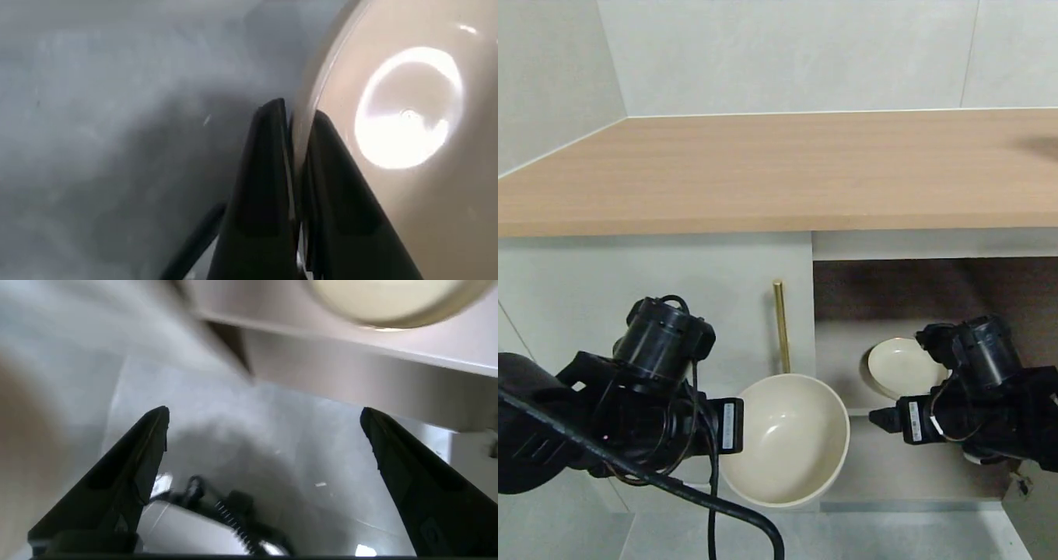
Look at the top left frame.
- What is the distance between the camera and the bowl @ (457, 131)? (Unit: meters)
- The distance between the lens and the bowl @ (457, 131) is 0.172 meters.
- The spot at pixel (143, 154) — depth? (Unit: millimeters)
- Measured from the camera, the spot at pixel (143, 154) is 674 millimeters away.
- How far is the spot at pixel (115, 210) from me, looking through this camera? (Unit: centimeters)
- The distance between the lens and the spot at pixel (115, 210) is 67.8 centimeters.
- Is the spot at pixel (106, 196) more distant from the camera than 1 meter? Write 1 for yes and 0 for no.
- 0
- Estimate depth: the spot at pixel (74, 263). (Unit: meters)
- From the lens, the spot at pixel (74, 263) is about 0.676 meters away.
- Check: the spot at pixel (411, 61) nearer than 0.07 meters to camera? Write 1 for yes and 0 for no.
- 0
